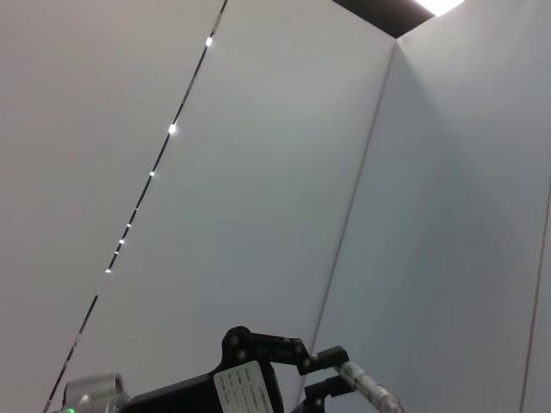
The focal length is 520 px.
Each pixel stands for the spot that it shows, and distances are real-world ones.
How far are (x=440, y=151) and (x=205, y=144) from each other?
1.244 ft

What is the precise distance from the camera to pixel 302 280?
90.9cm

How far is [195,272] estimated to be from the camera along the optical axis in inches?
32.50

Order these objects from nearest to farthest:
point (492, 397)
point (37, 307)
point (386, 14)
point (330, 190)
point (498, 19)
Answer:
1. point (492, 397)
2. point (37, 307)
3. point (498, 19)
4. point (330, 190)
5. point (386, 14)

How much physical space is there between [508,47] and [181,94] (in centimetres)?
51.3

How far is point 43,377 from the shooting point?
0.710 meters

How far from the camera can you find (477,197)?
2.355 ft

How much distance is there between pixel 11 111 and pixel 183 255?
12.57 inches

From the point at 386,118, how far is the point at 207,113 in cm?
35.3

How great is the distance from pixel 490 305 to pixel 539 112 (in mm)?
265

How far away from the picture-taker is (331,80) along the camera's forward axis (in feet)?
3.285

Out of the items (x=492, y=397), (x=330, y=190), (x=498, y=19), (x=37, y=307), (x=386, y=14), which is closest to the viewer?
(x=492, y=397)

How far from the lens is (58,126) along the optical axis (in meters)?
0.767

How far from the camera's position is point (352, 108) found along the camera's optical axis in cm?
101.4

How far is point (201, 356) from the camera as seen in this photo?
0.810 metres

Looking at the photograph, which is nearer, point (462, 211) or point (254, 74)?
point (462, 211)

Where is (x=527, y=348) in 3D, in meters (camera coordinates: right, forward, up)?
(0.264, 0.567, -0.151)

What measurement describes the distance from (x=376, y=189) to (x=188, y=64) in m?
0.391

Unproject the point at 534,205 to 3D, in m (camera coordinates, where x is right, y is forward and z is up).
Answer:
(0.305, 0.636, 0.003)

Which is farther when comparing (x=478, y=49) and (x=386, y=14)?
(x=386, y=14)

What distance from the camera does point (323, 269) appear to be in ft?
3.054

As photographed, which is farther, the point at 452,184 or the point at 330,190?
the point at 330,190

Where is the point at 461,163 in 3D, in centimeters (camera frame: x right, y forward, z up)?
(26.5, 77.2, 6.6)
